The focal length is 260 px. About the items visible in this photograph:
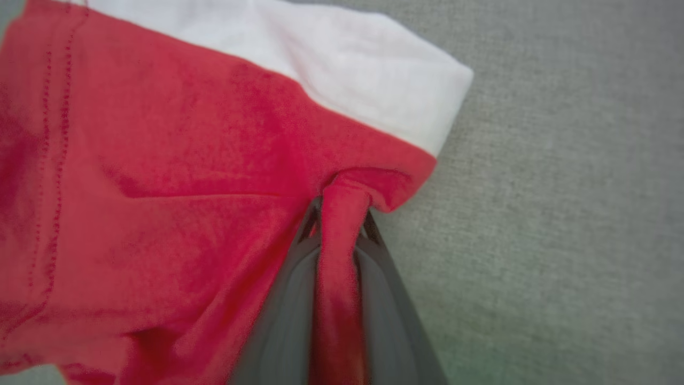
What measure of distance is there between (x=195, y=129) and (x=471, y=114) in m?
0.12

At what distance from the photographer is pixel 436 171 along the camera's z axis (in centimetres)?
10.4

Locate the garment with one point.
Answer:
(160, 186)

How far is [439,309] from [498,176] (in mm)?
55

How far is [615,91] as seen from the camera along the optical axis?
0.328 ft

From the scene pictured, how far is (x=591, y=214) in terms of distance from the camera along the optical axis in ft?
0.30

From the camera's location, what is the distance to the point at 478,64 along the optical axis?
111mm

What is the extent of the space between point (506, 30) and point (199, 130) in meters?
0.14

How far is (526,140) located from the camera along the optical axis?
10.1 centimetres

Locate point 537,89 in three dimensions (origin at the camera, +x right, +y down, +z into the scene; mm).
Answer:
(81, -41, 105)

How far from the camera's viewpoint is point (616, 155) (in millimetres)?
95

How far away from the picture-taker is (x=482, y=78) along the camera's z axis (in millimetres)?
109

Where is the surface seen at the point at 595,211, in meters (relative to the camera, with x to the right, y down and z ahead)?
(0.093, 0.008, 0.092)

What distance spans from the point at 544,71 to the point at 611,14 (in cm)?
4.6

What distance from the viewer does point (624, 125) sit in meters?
0.10
